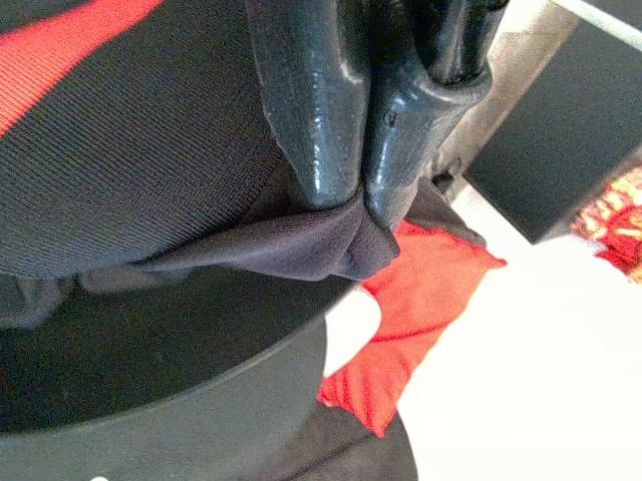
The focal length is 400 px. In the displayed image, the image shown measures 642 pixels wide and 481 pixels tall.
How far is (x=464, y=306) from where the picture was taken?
0.845 meters

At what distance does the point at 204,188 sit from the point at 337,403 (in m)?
0.872

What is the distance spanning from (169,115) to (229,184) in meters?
0.022

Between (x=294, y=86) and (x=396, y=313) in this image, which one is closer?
(x=294, y=86)

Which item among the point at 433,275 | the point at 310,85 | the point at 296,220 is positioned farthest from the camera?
the point at 433,275

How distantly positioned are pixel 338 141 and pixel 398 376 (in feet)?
2.889

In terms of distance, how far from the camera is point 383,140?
0.066 m

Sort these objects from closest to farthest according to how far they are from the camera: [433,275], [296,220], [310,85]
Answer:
[310,85], [296,220], [433,275]

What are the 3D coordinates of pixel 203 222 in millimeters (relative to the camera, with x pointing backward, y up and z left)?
(-93, 5, 27)

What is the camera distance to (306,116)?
0.198 ft

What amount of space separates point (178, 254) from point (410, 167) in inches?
2.22

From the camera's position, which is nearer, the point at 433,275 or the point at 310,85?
the point at 310,85

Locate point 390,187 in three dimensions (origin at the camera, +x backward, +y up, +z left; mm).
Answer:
(-79, 11, -14)

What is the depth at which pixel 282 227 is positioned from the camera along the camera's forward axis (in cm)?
8.4

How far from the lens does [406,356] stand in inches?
33.89

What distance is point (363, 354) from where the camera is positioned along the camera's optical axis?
2.816 ft

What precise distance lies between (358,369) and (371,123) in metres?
0.855

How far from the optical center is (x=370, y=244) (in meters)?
0.099

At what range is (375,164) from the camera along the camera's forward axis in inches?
2.83

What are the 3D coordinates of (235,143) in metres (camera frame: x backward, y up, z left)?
(-0.099, 0.025, 0.021)

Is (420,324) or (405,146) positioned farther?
(420,324)

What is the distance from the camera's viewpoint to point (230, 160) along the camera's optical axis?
9.7cm

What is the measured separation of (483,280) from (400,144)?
2.816ft
